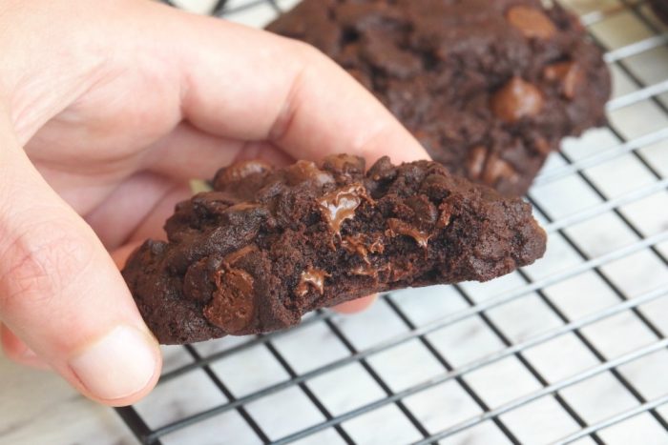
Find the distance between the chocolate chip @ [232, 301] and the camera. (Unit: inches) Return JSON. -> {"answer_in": 10}
